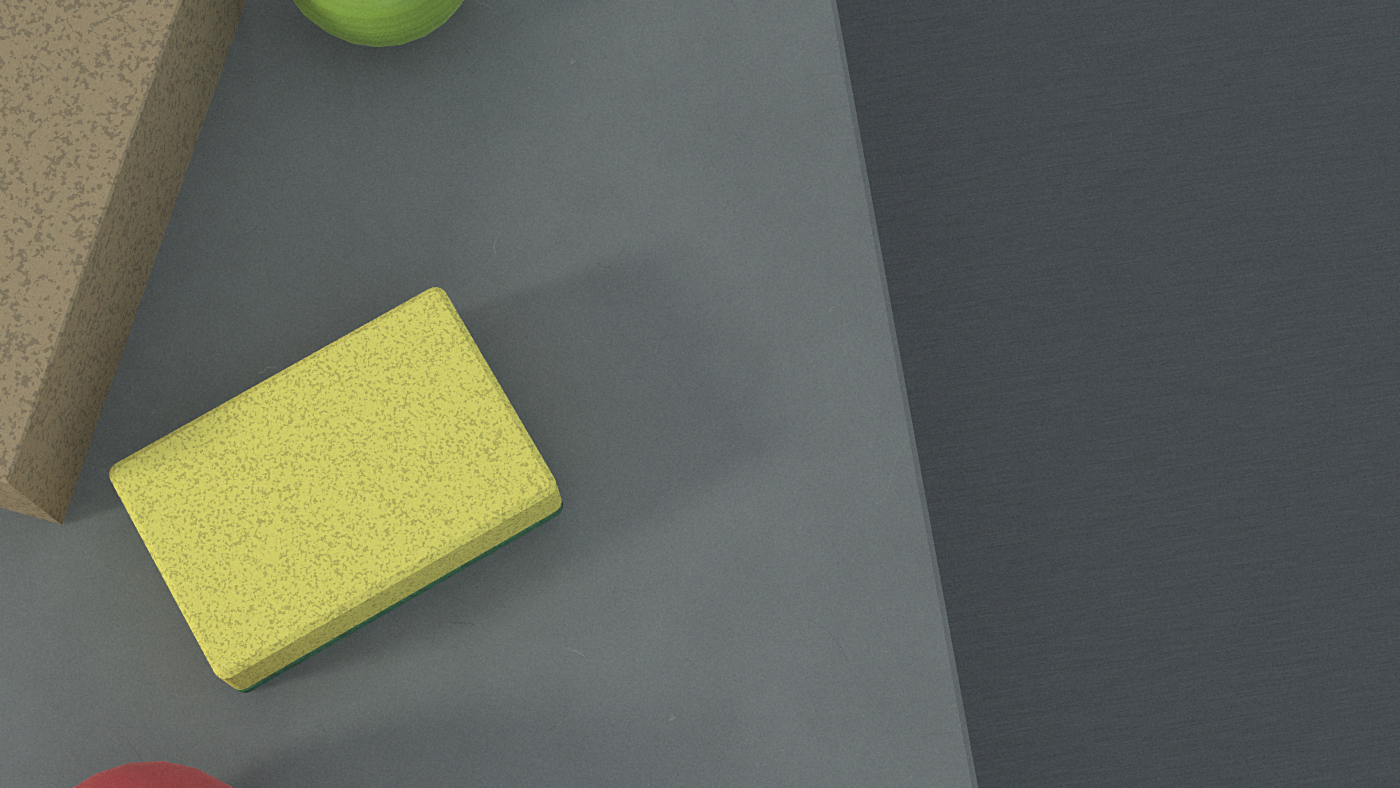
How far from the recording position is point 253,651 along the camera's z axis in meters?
0.733

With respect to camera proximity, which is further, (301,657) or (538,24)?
(538,24)

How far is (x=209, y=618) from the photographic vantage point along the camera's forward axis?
2.415ft

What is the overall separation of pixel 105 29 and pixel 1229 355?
0.871m

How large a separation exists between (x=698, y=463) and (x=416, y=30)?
6.30 inches

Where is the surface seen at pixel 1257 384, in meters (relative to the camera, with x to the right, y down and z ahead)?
(0.323, -0.005, 1.468)

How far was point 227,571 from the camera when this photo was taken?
0.739m

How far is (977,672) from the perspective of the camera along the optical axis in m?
1.429

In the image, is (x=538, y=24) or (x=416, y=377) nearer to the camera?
(x=416, y=377)

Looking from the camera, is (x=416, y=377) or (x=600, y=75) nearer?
(x=416, y=377)

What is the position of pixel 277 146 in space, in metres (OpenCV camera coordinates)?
(-0.134, -0.079, 0.807)

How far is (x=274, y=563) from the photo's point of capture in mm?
740

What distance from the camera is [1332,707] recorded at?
142.1 centimetres

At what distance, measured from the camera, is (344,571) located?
2.424 ft

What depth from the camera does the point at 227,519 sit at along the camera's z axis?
743 mm

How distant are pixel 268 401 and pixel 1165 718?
79.4cm

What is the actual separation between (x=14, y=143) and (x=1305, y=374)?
0.913m

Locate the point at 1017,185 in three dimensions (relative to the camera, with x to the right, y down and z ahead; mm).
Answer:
(188, -123, 1500)

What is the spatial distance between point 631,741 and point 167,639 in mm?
144

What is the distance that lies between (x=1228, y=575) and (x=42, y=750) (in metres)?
0.842

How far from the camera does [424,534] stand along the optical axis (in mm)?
741
